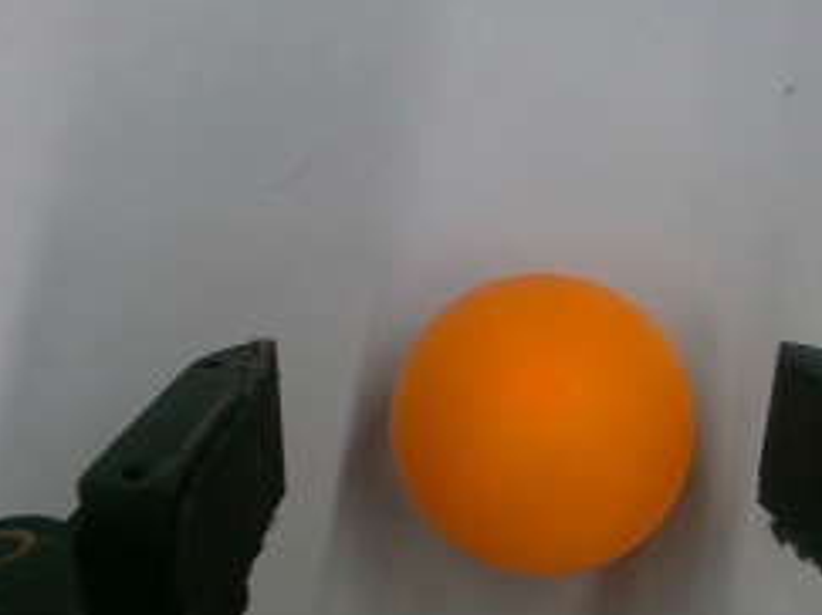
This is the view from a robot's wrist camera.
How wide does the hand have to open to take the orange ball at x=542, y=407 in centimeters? Around 3.9 cm
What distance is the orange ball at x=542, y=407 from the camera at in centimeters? Around 8.7 cm
